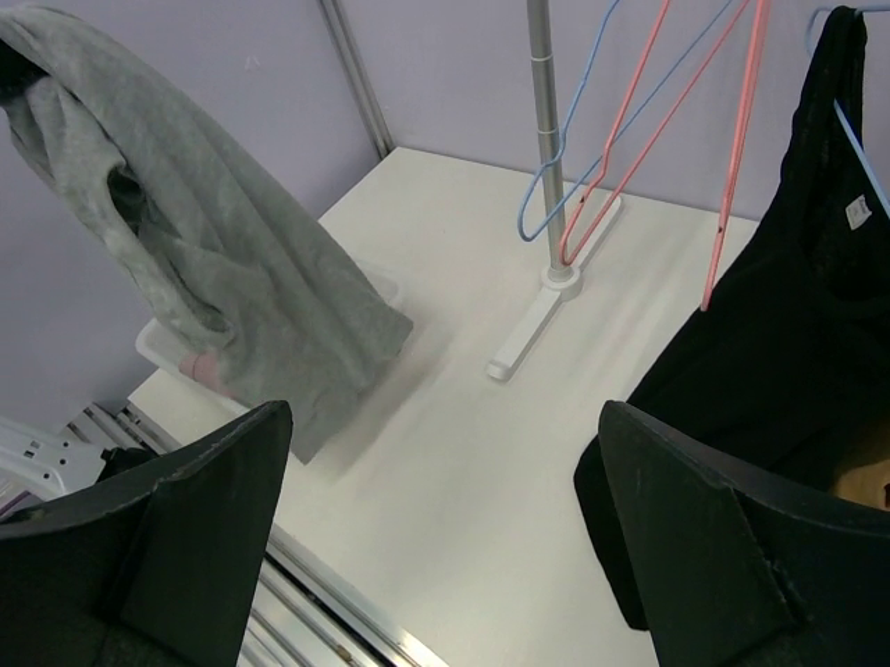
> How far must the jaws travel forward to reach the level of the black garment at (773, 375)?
18.1 cm
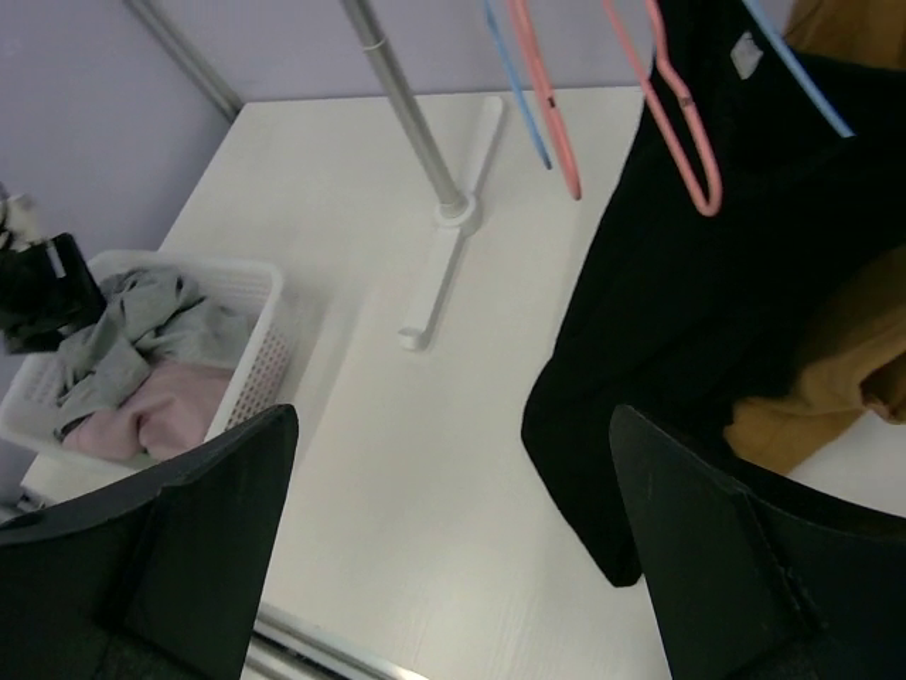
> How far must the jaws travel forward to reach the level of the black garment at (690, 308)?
19.0 cm
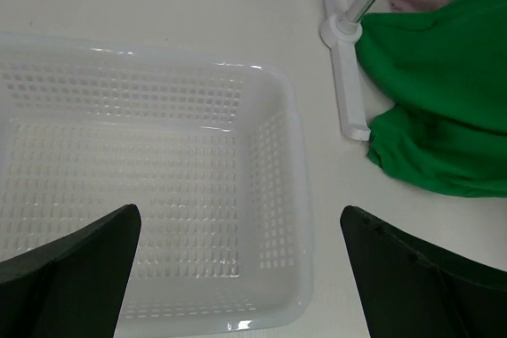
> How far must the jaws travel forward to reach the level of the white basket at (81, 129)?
21.5 cm
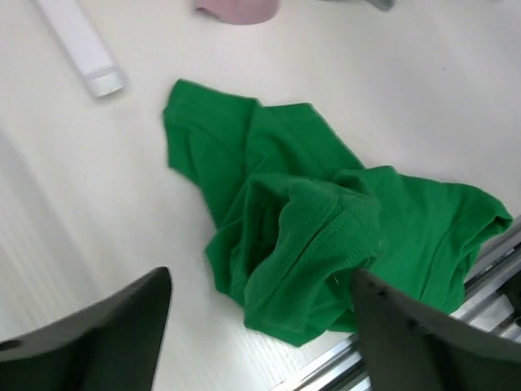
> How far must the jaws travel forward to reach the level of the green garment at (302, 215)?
7.5 cm
